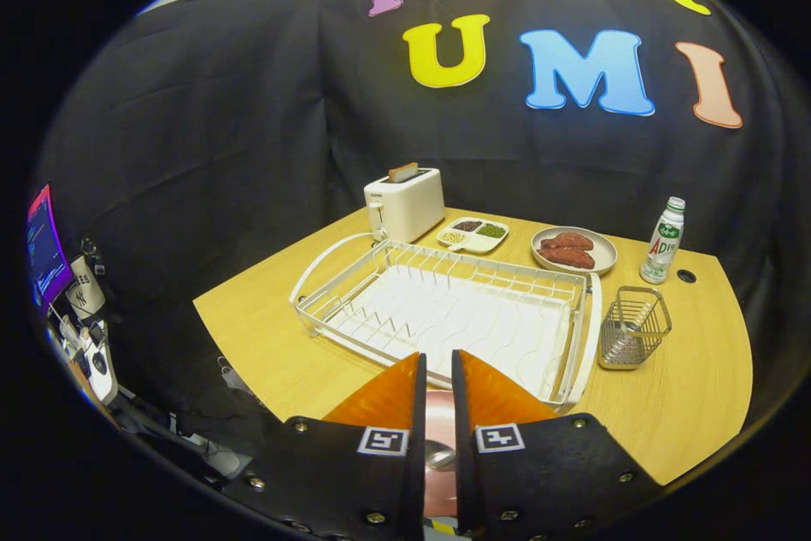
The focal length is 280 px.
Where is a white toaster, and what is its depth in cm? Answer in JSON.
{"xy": [403, 202], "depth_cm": 63.7}
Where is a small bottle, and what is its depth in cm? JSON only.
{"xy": [662, 239], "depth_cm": 40.6}
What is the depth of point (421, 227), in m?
0.726
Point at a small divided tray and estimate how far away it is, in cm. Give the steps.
Pixel: (472, 235)
Edges: (440, 231), (504, 239)
Span in the image = √((504 - 440)² + (239 - 231)²) = 64 px
Physical span ≈ 16.8 cm
Distance = focal length × physical span / span in the image = 280 × 16.8 / 64 = 73.5 cm
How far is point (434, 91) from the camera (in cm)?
76.2
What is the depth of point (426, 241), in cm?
71.7
